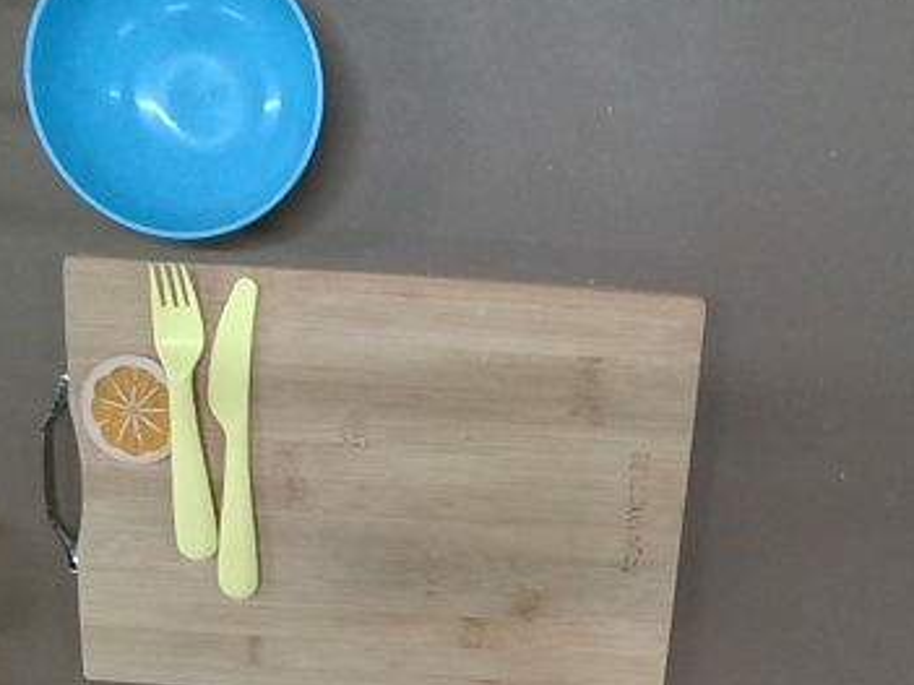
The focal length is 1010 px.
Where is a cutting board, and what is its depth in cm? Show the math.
Position in the image: (472, 441)
Edges: (80, 465), (683, 508)
Apparent span = √((683 − 80)² + (508 − 465)²) = 605 px
Actual span ≈ 32.2 cm
Distance from the camera = focal length × actual span / apparent span = 1010 × 32.2 / 605 = 53.8 cm
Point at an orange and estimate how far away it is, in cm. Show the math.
Position in the image: (126, 389)
Edges: (124, 355), (124, 462)
Apparent span = 462 − 355 = 107 px
Actual span ≈ 5.7 cm
Distance from the camera = focal length × actual span / apparent span = 1010 × 5.7 / 107 = 53.8 cm
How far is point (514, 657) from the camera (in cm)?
56.5
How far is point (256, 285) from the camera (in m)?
0.511
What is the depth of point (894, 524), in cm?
56.0
